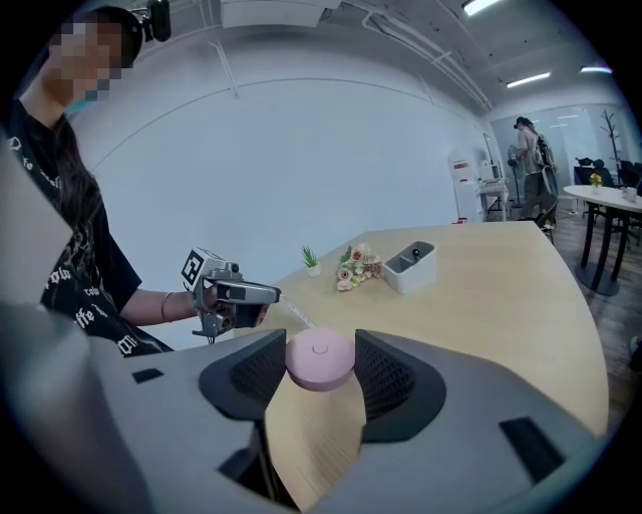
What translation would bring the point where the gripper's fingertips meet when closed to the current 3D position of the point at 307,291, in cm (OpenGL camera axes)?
(-3.6, -7.6, -43.8)

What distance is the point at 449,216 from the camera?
1.608 metres

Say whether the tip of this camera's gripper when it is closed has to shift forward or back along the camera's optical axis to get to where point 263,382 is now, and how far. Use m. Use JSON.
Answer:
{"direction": "back", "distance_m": 0.032}

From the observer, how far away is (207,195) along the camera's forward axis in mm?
778

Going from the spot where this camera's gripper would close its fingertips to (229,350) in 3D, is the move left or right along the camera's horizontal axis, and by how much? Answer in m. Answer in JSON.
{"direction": "left", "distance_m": 0.041}

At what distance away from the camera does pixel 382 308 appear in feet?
1.064

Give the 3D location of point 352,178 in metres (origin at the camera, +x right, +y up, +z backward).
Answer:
(0.256, 0.601, -1.075)

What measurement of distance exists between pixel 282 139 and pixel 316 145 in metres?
0.247

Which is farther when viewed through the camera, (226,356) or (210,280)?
(210,280)

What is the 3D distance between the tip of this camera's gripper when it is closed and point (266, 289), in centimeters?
14.5

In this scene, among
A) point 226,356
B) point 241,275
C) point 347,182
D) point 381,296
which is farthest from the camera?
point 347,182

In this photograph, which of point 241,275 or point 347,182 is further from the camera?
point 347,182

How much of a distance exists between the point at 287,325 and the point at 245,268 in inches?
25.99

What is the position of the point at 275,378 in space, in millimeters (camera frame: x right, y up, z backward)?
(-31, -87, -87)

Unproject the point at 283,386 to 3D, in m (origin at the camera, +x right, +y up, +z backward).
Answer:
(-0.064, -0.231, -0.217)

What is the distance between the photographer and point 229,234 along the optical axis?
85.5 cm

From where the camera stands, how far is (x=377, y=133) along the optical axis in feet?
3.636

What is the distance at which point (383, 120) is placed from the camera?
1.117 meters

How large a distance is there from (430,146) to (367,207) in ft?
4.662

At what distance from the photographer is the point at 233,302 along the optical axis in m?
0.215

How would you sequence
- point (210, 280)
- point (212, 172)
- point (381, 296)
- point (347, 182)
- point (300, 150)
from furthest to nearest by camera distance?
point (347, 182) > point (300, 150) > point (212, 172) > point (381, 296) > point (210, 280)

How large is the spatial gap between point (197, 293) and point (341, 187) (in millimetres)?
1085

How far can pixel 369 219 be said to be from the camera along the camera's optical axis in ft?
3.815

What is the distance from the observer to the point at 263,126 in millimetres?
816

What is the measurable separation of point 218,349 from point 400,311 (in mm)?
332

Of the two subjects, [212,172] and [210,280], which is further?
[212,172]

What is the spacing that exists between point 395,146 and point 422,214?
750 mm
